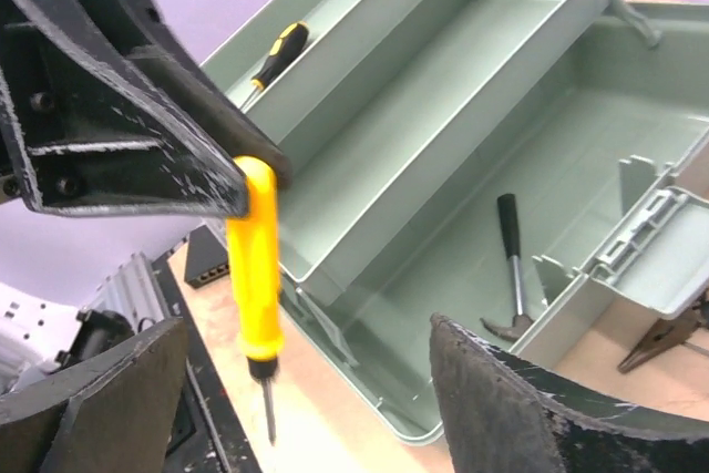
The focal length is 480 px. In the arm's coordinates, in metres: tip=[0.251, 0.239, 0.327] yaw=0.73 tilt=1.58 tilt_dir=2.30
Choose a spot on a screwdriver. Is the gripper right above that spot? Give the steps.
Screwdriver: pixel (248, 232)
Going straight down, the gripper lands: below the image
Gap right in the image ~ -0.012 m
Gap up in the image ~ 0.033 m
Image right, in the arm's axes = (cos(yaw), sin(yaw)) = (cos(0.73), sin(0.73)) = (0.745, 0.667)
Image up, in the arm's axes = (-sin(yaw), cos(yaw)) = (-0.667, 0.745)
Move = gap right * image right + gap up * image up = -0.012 * (0.745, 0.667) + 0.033 * (-0.667, 0.745) = (-0.031, 0.017) m
New position = tip + move = (0.251, 0.239) + (-0.031, 0.017) = (0.220, 0.256) m
Length of the move = sqrt((-0.031)**2 + 0.017**2) = 0.035 m
Lined up (within 0.02 m)? 0.035 >= 0.02, so no
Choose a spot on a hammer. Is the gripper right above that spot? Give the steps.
Hammer: pixel (519, 318)
Going straight down, the gripper lands: below the image
Gap right in the image ~ 0.049 m
Gap up in the image ~ 0.159 m
Image right, in the arm's axes = (cos(yaw), sin(yaw)) = (cos(0.73), sin(0.73)) = (0.745, 0.667)
Image up, in the arm's axes = (-sin(yaw), cos(yaw)) = (-0.667, 0.745)
Move = gap right * image right + gap up * image up = 0.049 * (0.745, 0.667) + 0.159 * (-0.667, 0.745) = (-0.070, 0.151) m
New position = tip + move = (0.251, 0.239) + (-0.070, 0.151) = (0.181, 0.390) m
Length of the move = sqrt((-0.070)**2 + 0.151**2) = 0.166 m
Lined up (within 0.02 m)? 0.166 >= 0.02, so no
